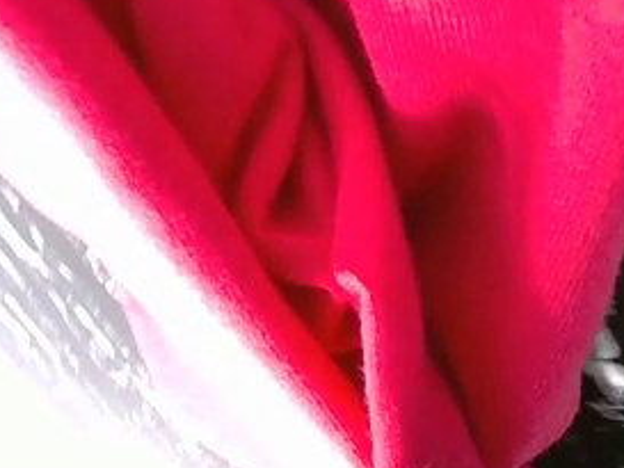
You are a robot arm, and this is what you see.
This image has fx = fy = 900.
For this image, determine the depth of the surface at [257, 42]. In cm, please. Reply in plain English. Close to 12.4 cm.
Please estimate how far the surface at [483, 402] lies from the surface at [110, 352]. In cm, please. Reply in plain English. About 33.7 cm apart.
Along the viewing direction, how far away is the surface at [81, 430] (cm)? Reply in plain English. Somewhere near 69.0 cm.
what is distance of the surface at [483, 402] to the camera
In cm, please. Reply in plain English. The surface at [483, 402] sits about 11.3 cm away.
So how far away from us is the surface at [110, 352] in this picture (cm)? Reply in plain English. That's 42.8 cm.
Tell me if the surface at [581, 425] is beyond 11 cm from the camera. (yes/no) Yes
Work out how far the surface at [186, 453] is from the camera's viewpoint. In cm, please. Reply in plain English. Estimated at 46.0 cm.
